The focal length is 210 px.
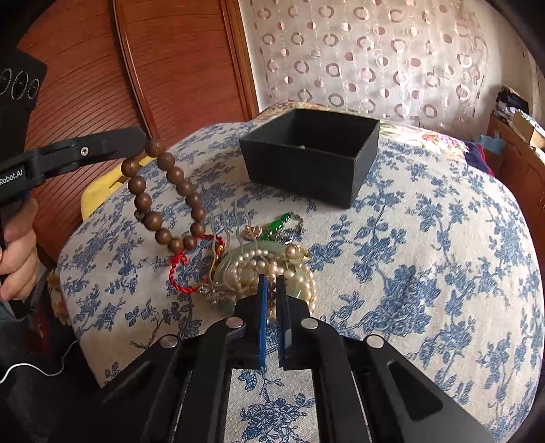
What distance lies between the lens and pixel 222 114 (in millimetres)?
1106

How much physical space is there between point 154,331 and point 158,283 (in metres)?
0.05

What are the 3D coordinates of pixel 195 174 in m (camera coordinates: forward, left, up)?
(0.294, 0.114, 0.083)

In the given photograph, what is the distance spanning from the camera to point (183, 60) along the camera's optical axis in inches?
28.53

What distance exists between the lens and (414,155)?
0.25 metres

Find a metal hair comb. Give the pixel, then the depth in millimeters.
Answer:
(229, 240), 192 millimeters

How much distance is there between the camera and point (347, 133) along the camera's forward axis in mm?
249

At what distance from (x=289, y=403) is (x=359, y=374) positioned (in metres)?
0.06

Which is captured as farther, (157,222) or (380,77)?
(380,77)

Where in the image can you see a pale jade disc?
(300, 287)

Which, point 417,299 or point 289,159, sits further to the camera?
point 289,159

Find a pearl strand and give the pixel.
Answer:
(252, 262)

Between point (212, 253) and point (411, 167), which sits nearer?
point (212, 253)

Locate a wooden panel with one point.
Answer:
(102, 68)

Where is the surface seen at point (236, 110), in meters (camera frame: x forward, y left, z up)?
(1.194, 0.224, 0.772)

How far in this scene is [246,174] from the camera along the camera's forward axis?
26.6 cm

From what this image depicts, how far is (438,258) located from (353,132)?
0.19m

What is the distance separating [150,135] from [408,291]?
1.03 metres

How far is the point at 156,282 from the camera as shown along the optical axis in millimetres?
171

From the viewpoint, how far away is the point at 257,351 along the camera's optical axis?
69 mm

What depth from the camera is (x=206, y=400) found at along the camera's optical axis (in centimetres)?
4.2
